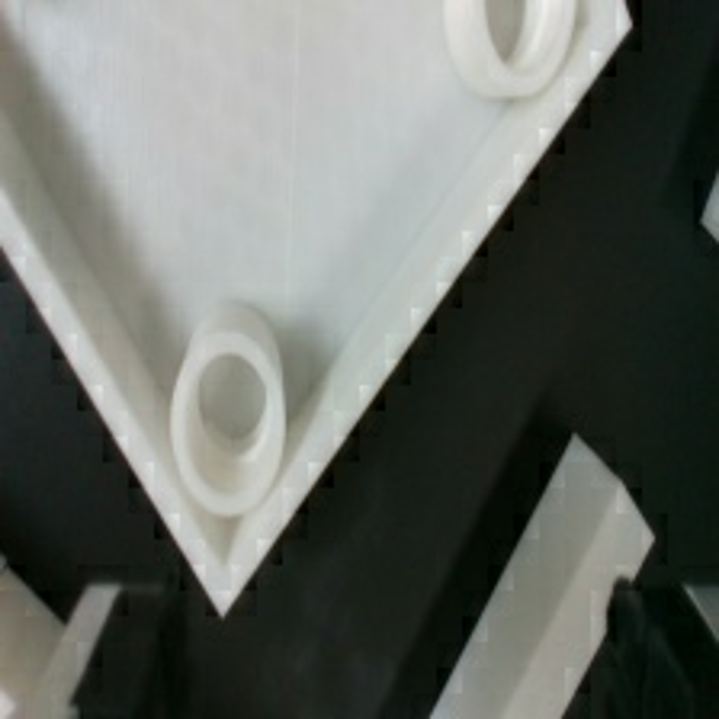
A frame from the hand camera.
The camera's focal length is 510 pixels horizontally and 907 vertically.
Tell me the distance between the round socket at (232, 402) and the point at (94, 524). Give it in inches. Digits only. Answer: 2.0
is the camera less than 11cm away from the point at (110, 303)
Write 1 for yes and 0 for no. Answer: 0
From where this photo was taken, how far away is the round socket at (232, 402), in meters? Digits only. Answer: 0.177
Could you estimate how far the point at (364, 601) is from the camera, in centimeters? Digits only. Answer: 19.7
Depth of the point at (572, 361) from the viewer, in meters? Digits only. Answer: 0.201
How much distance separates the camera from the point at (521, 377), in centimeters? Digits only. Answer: 19.7
